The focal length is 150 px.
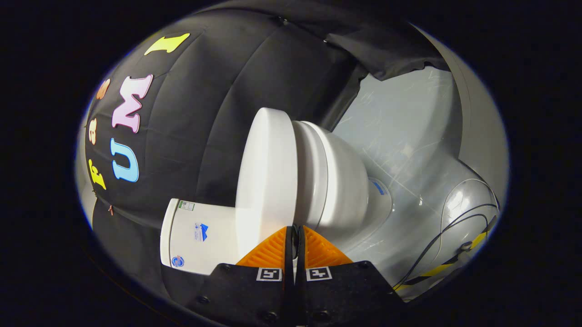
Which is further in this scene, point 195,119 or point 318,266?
point 195,119

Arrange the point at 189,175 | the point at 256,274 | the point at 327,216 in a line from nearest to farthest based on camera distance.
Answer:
the point at 256,274 → the point at 327,216 → the point at 189,175

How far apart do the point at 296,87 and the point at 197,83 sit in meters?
0.509

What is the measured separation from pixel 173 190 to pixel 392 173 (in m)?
1.226

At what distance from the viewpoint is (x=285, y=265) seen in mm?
82

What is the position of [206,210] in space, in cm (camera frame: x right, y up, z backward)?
(-34.0, -17.8, -48.0)

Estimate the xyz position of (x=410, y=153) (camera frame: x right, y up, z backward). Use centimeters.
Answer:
(46.1, 7.5, -46.1)

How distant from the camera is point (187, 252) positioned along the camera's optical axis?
31.6 centimetres

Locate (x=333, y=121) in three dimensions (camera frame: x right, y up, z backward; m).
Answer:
(0.235, 0.336, -0.853)

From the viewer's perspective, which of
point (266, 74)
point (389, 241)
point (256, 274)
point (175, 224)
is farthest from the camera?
point (266, 74)

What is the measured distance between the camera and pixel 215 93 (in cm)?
54.8

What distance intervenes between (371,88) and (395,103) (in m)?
0.244

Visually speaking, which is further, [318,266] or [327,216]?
[327,216]

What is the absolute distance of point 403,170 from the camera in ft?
1.555

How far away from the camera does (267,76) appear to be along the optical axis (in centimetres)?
58.0

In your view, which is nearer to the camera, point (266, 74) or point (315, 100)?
point (266, 74)

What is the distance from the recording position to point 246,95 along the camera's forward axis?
610 millimetres

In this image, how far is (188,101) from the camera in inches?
20.19

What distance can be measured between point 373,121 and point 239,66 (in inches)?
29.06

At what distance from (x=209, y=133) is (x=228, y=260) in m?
0.660

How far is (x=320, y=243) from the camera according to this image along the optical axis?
0.354 feet

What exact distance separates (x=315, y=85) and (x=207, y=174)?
0.843m

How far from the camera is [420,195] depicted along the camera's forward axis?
38.2 centimetres
